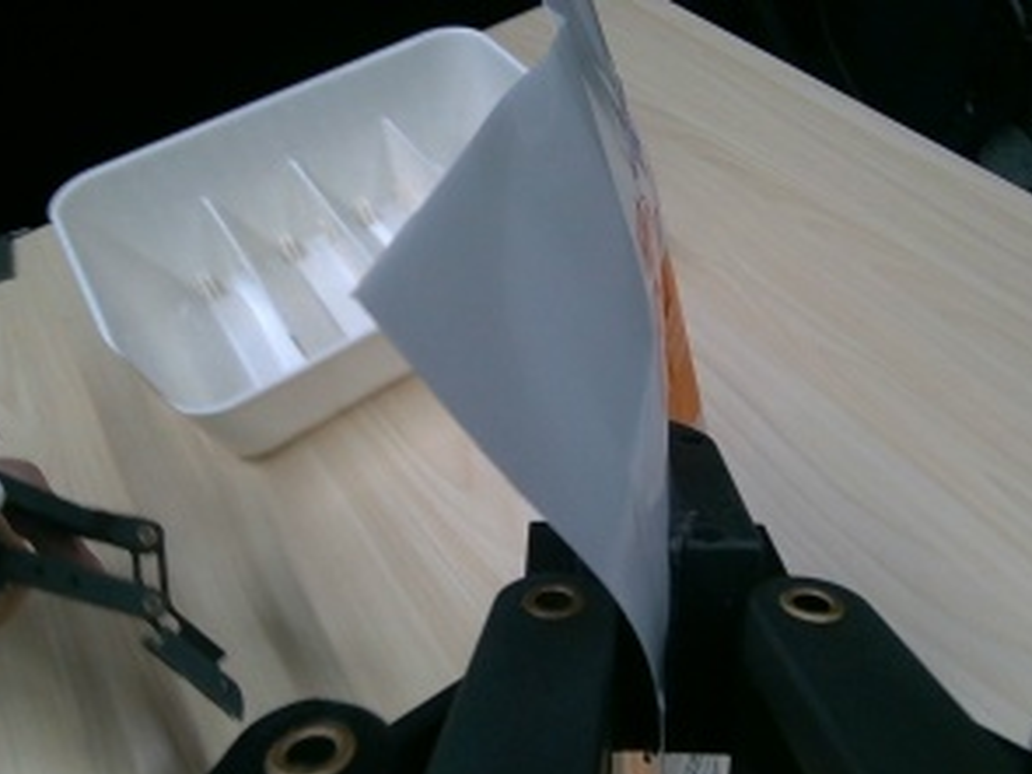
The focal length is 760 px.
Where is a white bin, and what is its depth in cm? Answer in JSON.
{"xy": [225, 232], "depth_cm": 41.8}
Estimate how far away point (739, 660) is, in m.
0.07
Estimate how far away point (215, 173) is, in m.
0.40
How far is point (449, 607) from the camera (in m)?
0.32
